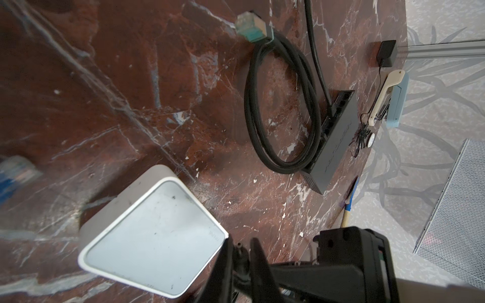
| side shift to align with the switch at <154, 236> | left: 6.2 cm |
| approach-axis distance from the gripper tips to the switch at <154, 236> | 2.3 cm |
